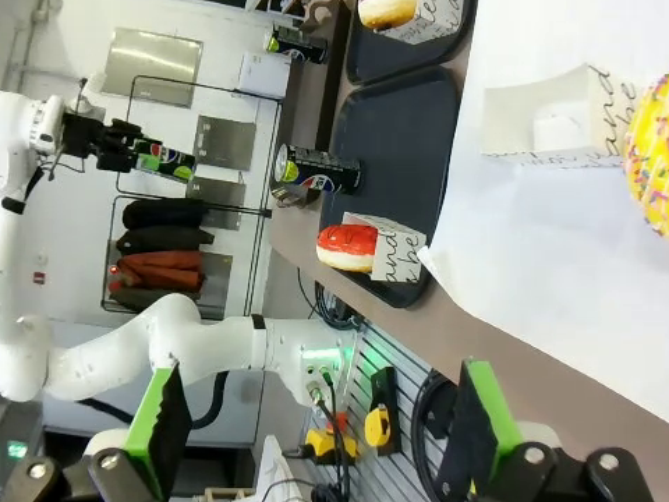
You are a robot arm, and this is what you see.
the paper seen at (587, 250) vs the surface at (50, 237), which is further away The surface at (50, 237).
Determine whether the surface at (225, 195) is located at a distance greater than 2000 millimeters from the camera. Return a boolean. True
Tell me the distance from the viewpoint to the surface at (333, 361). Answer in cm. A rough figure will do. 102 centimeters.
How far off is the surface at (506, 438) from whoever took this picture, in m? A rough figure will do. 0.10 meters.
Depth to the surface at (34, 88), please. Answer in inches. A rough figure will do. 140 inches.
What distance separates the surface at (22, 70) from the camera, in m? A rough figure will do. 3.44 meters.
